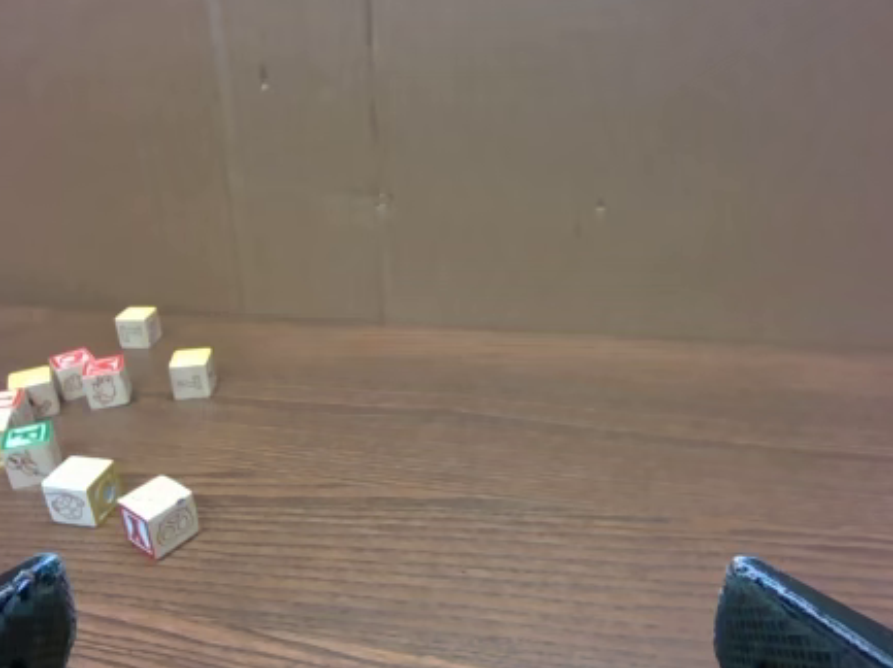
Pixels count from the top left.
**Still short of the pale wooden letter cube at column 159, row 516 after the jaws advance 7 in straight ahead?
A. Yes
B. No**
A.

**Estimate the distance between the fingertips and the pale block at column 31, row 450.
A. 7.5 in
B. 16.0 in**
B.

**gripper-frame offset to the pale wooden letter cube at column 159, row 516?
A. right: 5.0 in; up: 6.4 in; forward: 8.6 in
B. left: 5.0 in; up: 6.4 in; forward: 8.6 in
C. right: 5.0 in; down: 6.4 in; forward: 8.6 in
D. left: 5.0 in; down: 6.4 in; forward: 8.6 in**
D.

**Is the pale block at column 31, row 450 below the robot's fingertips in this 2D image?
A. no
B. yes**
A.

